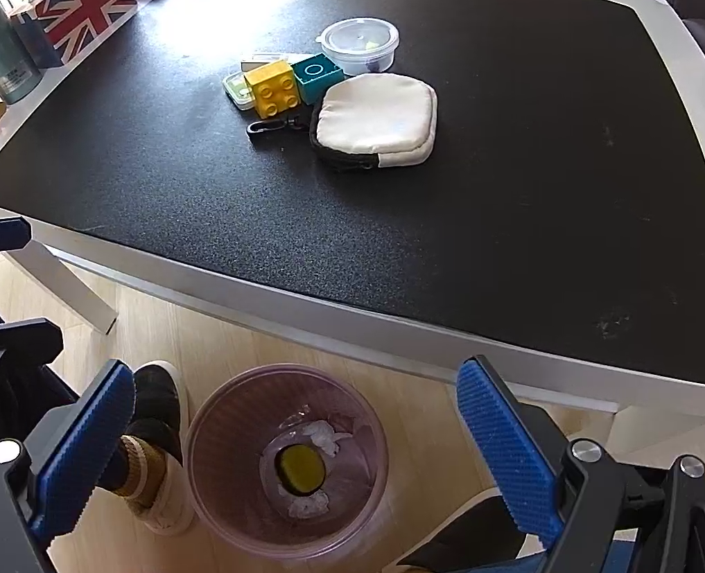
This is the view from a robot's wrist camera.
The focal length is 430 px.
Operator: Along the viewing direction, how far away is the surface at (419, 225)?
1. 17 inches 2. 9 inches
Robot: 2
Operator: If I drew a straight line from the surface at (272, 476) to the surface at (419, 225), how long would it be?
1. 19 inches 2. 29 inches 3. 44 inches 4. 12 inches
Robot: 1
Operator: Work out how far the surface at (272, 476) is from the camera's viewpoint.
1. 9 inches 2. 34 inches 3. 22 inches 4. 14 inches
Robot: 3
